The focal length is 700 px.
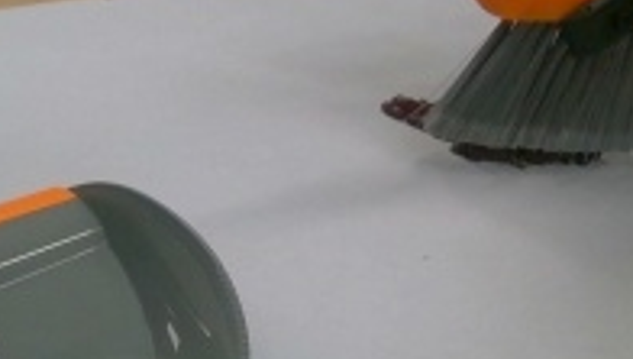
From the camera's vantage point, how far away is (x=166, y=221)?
227 millimetres

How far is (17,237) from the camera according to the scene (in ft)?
0.756

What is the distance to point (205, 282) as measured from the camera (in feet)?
0.672

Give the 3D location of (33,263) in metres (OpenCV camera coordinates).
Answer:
(-0.093, 0.028, 0.222)

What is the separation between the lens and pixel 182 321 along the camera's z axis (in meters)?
0.203

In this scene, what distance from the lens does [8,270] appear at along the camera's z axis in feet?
0.715

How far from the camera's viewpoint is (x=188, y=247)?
217 mm

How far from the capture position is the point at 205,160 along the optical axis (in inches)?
12.15

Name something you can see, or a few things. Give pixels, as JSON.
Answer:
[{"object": "little dark debris", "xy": [411, 111]}]

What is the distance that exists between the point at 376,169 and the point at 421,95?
0.101 meters

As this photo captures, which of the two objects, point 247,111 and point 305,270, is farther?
point 247,111

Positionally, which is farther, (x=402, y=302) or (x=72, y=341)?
(x=402, y=302)

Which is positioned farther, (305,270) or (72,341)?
(305,270)

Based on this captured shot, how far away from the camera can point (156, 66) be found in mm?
380

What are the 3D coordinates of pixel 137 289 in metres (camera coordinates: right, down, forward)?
(-0.058, 0.036, 0.220)

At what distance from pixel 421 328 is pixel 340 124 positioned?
0.146 metres

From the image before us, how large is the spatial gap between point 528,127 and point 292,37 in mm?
175

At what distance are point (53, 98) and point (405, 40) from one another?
25.7cm
